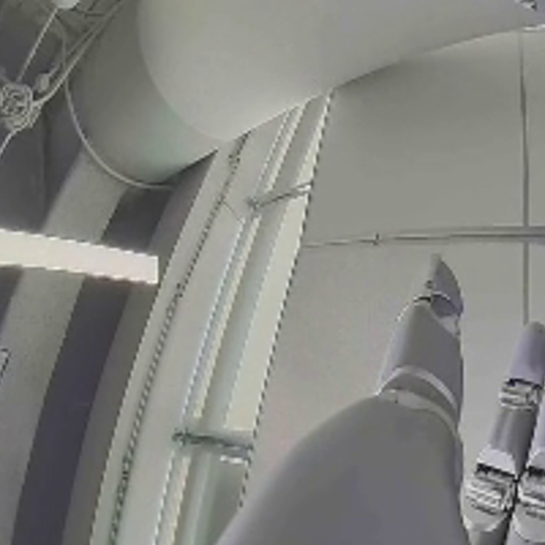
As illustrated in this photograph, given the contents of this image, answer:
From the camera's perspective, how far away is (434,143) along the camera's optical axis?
106.1 centimetres

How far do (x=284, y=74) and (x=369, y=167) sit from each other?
0.397m

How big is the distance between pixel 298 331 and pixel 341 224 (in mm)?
288

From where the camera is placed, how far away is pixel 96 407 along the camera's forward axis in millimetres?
1653

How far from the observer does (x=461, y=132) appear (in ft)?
3.361

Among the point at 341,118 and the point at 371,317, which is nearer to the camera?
the point at 371,317

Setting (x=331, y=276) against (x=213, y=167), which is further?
(x=213, y=167)

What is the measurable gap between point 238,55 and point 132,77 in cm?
48.9

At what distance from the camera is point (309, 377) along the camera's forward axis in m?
0.996

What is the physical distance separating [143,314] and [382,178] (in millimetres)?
1091

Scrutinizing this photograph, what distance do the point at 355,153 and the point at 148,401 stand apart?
1.145 meters

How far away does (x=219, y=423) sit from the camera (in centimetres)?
150.7

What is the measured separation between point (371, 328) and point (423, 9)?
74.5cm

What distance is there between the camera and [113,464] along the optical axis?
1.487m

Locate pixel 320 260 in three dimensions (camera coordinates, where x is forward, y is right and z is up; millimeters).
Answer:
(1129, 141, 30)

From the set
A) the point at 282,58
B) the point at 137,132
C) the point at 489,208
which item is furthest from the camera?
the point at 137,132

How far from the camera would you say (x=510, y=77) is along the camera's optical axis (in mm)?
1016

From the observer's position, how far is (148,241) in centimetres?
179.5

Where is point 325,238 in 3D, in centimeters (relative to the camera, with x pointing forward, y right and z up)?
(115.0, 15.8, 8.4)

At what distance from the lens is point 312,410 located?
3.133 feet

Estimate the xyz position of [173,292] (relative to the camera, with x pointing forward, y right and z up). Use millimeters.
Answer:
(1667, -435, -56)

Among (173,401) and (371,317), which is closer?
(371,317)

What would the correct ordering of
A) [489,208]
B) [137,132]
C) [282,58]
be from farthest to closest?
[137,132]
[282,58]
[489,208]
